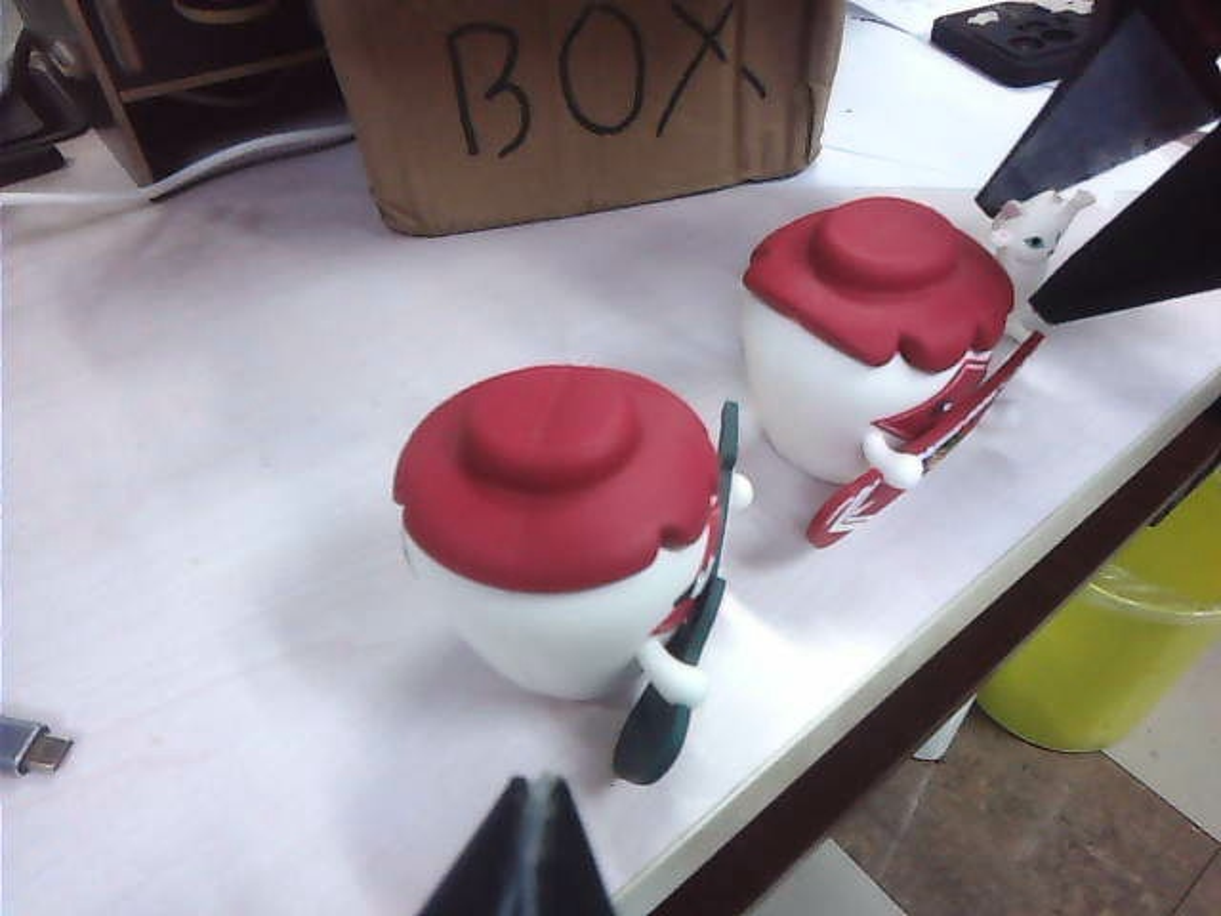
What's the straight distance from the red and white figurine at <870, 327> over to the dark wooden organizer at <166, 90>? 318 mm.
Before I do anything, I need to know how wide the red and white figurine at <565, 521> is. 61 mm.
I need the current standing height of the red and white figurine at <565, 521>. 75 mm.
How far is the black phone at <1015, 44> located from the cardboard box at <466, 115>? 302 mm.
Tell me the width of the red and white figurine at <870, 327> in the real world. 69 mm.
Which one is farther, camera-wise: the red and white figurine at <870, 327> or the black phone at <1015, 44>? The black phone.
